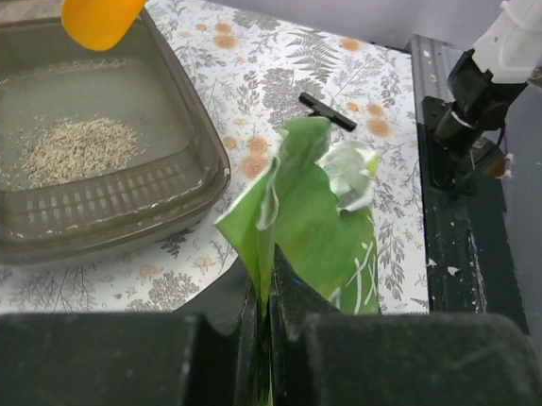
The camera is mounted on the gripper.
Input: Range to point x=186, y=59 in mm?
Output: 599
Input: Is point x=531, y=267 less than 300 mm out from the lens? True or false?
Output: false
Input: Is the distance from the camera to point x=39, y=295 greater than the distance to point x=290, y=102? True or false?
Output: false
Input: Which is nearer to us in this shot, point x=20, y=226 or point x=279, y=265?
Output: point x=279, y=265
